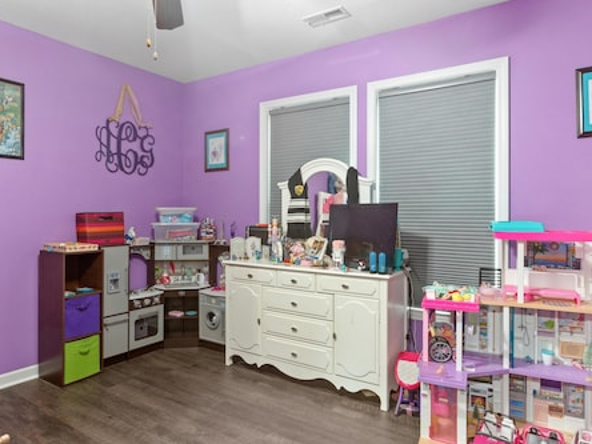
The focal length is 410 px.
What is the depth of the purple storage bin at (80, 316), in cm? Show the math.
Endpoints: (81, 294), (81, 338)
Physical size ~ 35.3 cm
Apparent size = 338 - 294 = 44 px
Distance = focal length * physical size / apparent size = 410 * 35.3 / 44 = 328.9 cm
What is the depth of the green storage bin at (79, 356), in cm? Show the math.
Endpoints: (99, 335), (64, 384)
Physical size ~ 48.3 cm
Apparent size = sqrt((99 - 64)**2 + (384 - 335)**2) = 60 px
Distance = focal length * physical size / apparent size = 410 * 48.3 / 60 = 330.1 cm
